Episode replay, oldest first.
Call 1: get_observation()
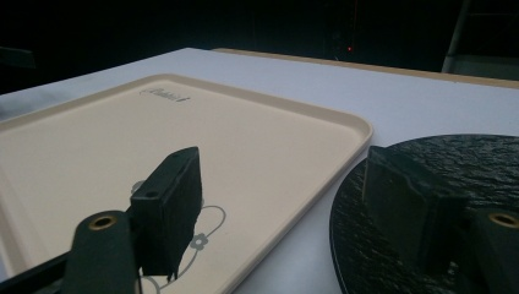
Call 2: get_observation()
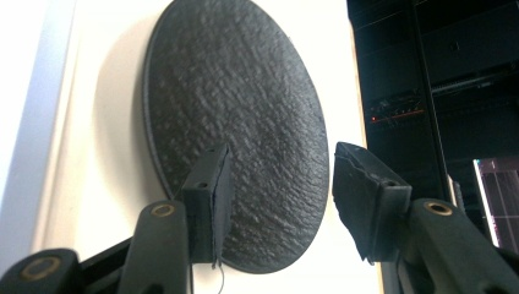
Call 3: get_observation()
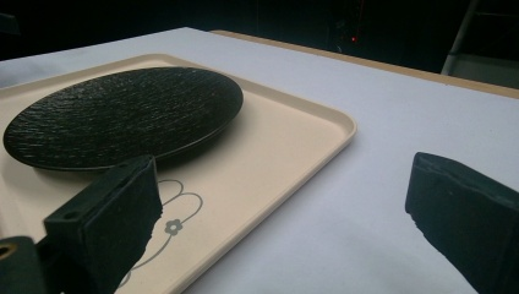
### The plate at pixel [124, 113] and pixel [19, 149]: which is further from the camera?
the plate at pixel [124, 113]

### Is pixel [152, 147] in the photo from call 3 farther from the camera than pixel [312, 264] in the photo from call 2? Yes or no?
no

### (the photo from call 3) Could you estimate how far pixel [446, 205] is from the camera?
3.0 inches

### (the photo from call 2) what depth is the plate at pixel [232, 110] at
7.4 inches

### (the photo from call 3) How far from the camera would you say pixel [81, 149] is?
8.3 inches

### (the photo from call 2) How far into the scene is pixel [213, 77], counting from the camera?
7.1 inches

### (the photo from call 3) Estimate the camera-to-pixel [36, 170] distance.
8.5 inches

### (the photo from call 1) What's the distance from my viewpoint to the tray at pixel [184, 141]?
10.6 inches

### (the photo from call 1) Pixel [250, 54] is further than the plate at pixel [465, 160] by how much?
16.5 inches

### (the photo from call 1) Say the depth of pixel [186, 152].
3.6 inches

